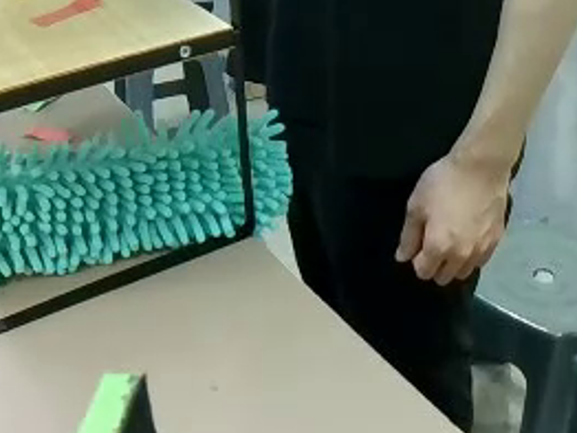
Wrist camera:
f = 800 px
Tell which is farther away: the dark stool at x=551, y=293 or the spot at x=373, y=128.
The dark stool at x=551, y=293
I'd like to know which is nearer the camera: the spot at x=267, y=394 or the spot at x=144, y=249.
The spot at x=267, y=394
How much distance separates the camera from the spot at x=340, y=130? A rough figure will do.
0.70 m
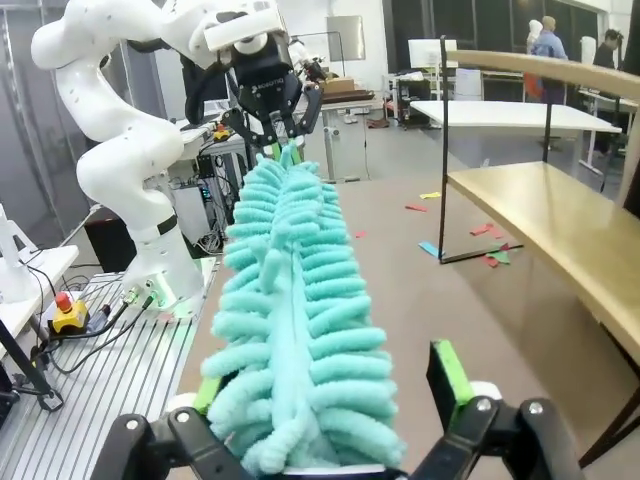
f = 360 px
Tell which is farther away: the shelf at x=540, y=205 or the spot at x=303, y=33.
The spot at x=303, y=33
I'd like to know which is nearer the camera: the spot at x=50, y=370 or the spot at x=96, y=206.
The spot at x=50, y=370
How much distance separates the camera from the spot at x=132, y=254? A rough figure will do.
2.08 m
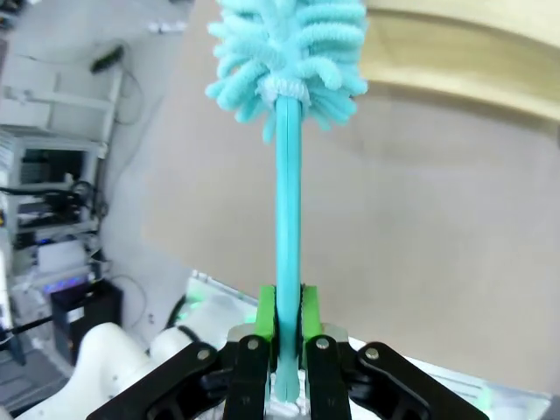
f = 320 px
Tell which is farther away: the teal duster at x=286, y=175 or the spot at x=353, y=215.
The spot at x=353, y=215
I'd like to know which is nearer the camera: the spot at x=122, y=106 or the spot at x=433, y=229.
The spot at x=433, y=229
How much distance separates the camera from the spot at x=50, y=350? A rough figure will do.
2.61 m
